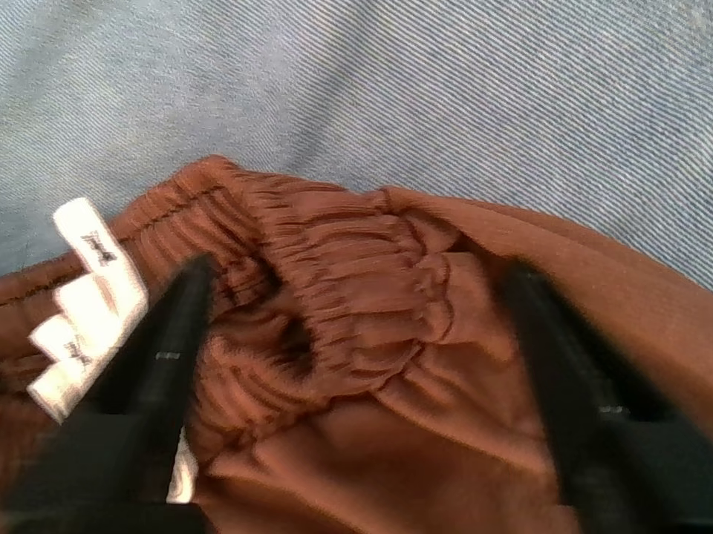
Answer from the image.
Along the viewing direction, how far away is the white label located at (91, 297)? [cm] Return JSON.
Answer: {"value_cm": 12.7}
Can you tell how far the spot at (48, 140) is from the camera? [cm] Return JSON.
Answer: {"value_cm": 16.5}
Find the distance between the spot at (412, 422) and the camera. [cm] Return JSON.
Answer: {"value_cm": 13.3}
